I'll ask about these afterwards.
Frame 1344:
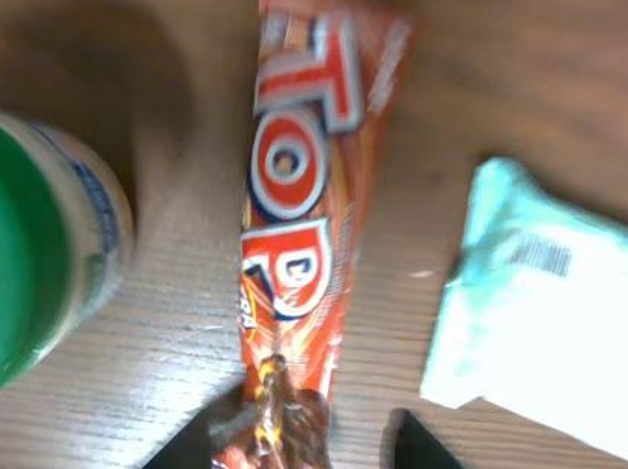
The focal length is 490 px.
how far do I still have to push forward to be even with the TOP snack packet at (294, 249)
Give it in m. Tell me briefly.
0.058 meters in the pointing direction.
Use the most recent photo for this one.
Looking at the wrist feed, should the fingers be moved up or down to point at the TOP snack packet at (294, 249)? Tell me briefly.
Up, in the image.
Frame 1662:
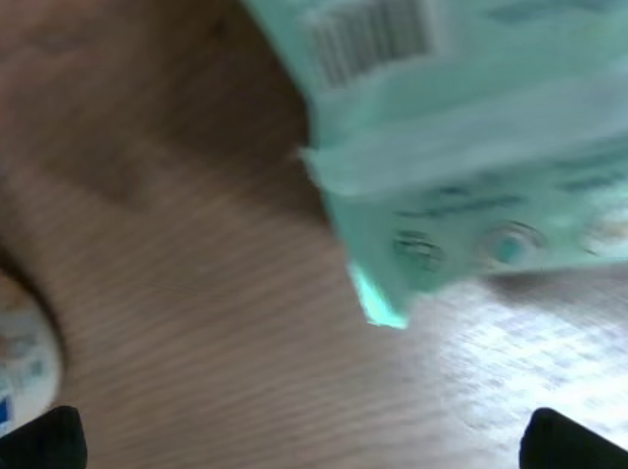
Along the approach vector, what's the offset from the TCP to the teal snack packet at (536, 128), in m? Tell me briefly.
0.012 meters along the approach axis.
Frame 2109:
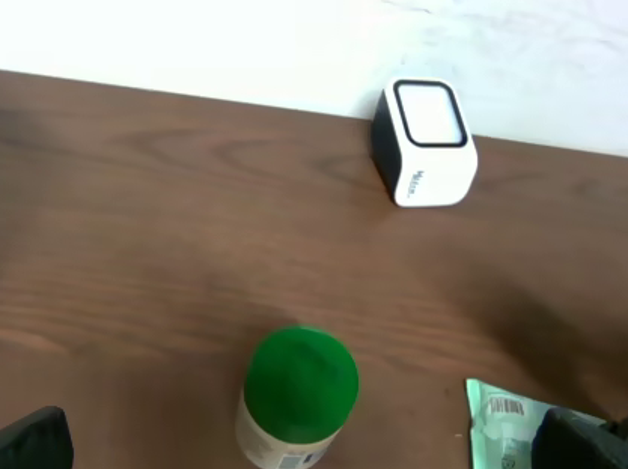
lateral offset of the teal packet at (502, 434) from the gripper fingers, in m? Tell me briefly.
About 0.144 meters to the right, I think.
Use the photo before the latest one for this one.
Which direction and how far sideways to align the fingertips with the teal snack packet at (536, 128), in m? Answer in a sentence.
It's 0.040 meters to the right.
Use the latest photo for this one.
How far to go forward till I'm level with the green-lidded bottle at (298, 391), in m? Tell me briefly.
About 0.144 meters along the axis.
